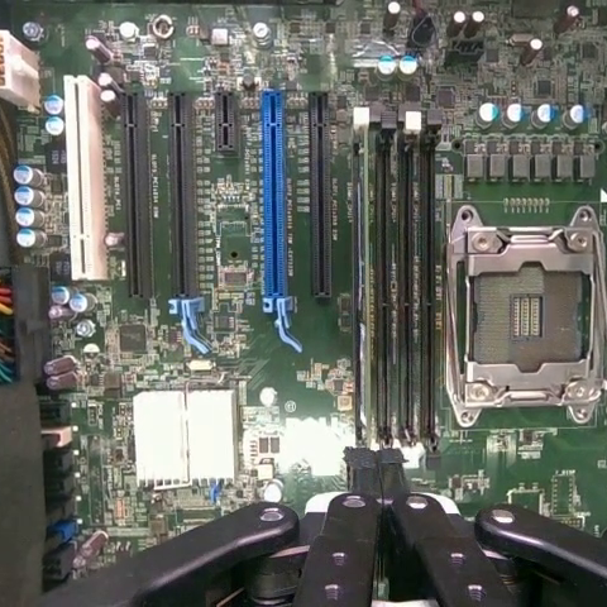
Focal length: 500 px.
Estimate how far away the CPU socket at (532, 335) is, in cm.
23.3
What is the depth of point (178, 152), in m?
0.219
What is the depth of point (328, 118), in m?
0.222
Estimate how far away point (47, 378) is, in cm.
22.2
